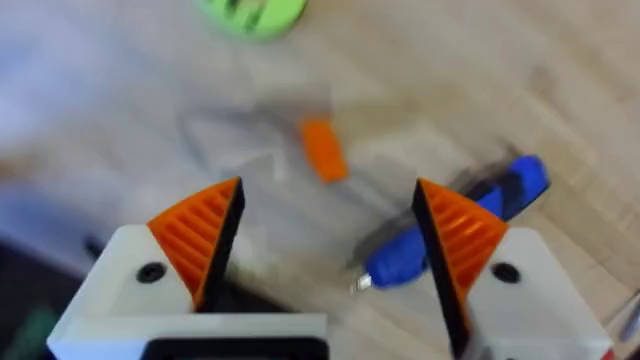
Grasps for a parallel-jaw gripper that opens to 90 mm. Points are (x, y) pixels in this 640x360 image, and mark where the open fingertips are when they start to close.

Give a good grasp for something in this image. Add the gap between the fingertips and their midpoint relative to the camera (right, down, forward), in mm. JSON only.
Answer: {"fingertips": [[294, 156], [348, 143]], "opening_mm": 45, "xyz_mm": [-2, -20, 294]}

